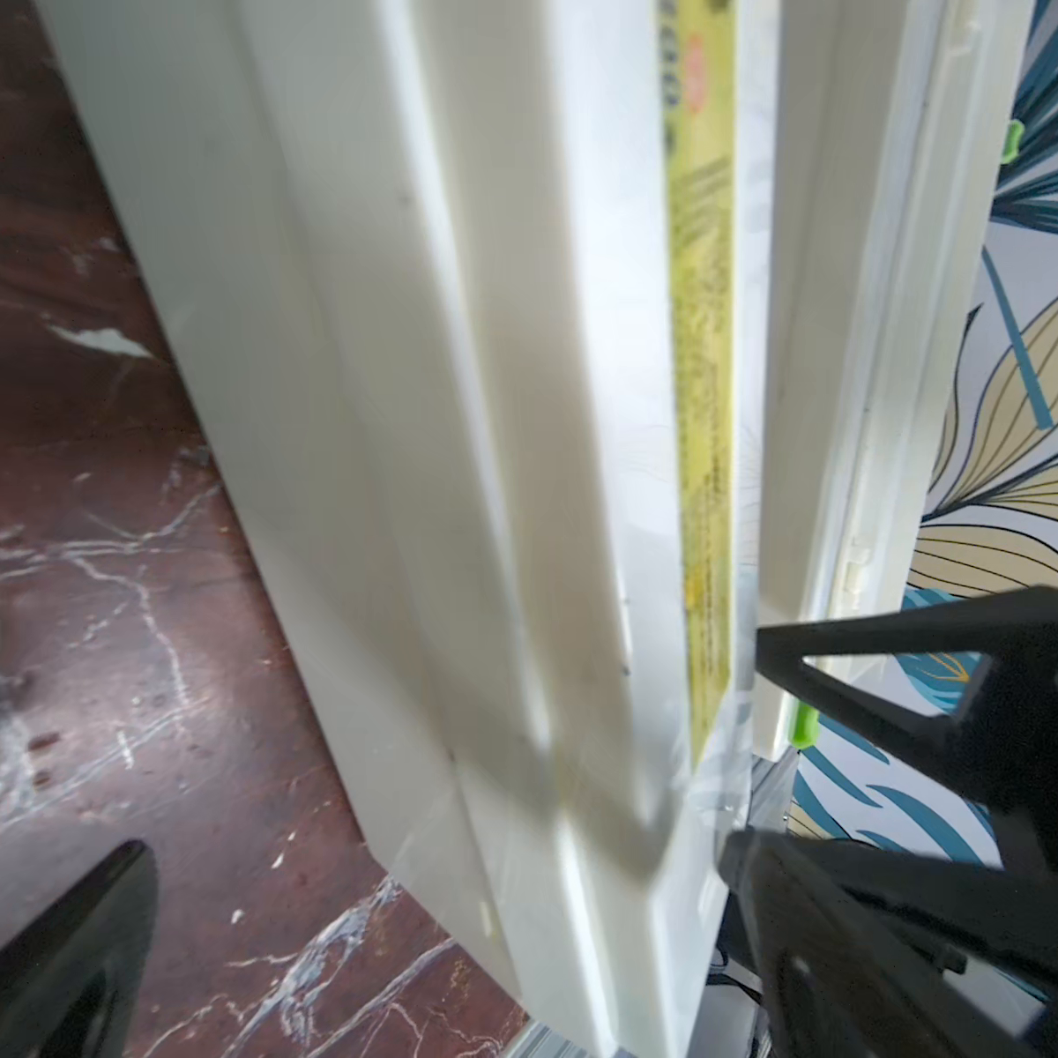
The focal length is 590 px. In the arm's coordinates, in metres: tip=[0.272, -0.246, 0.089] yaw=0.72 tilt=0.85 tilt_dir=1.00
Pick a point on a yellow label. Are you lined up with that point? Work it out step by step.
Yellow label: pixel (693, 148)
Going straight down, the gripper lands at: (225, 695)
Gap right in the picture ≈ 0.023 m
Gap up in the picture ≈ 0.097 m
Picture right, in the arm's axes = (cos(yaw), sin(yaw)) = (cos(0.72), sin(0.72)) = (0.752, 0.659)
Picture up, in the arm's axes = (-sin(yaw), cos(yaw)) = (-0.659, 0.752)
Move = gap right × picture right + gap up × picture up = 0.023 × (0.752, 0.659) + 0.097 × (-0.659, 0.752) = (-0.047, 0.088) m
Goal = tip + move = (0.272, -0.246) + (-0.047, 0.088) = (0.225, -0.158) m
Distance to move = √((-0.047)² + 0.088²) = 0.100 m
Lined up (within 0.02 m)? 0.100 ≥ 0.02, so no
